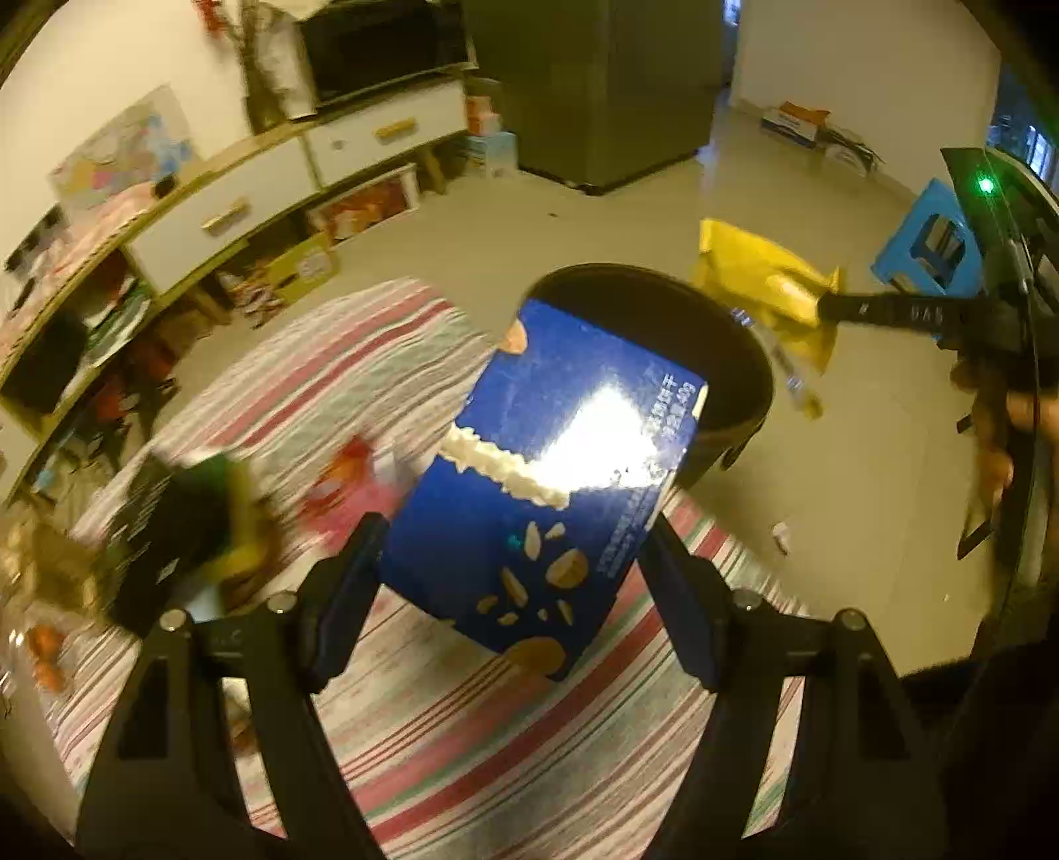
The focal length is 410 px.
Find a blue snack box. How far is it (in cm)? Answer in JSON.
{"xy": [523, 526], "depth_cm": 9.6}
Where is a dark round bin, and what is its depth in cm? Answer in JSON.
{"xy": [641, 305], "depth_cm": 44.8}
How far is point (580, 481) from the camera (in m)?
0.097
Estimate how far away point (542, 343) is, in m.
0.107
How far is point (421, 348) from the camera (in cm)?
33.9
